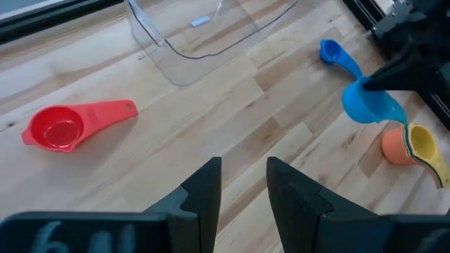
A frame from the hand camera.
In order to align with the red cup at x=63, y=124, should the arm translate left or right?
left
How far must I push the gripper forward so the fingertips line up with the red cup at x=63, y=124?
19.5 centimetres
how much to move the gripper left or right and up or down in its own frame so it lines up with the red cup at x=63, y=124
left 23.4 centimetres, down 4.4 centimetres
